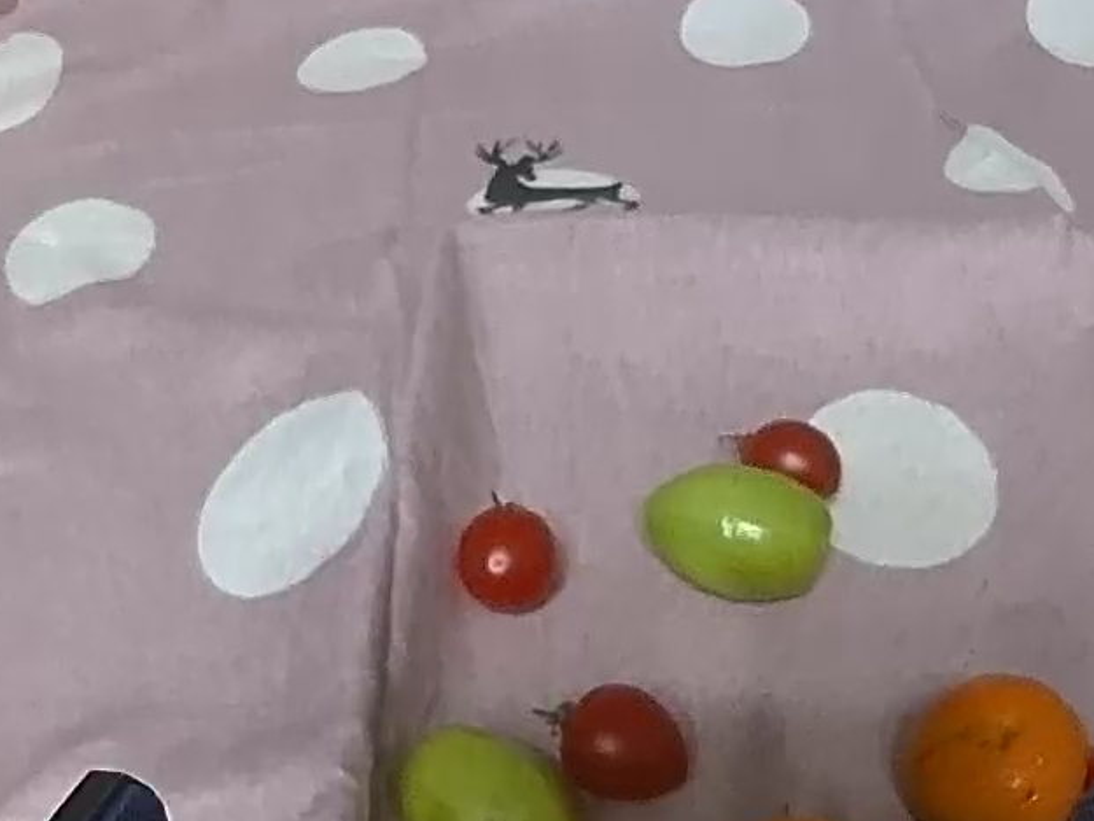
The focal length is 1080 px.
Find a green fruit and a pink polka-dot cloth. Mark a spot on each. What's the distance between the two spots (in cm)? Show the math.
Green fruit: pixel (734, 529), depth ≈ 28.3 cm
Pink polka-dot cloth: pixel (354, 119), depth ≈ 48.1 cm
Difference across the image ≈ 23.9 cm
Depth difference = 48.1 - 28.3 = 19.8 cm
Total distance = sqrt(difference across the image^2 + depth difference^2) = sqrt(23.9^2 + 19.8^2) = 31.0 cm
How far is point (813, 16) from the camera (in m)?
0.534
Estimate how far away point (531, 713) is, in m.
0.274
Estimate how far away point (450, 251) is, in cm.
36.4
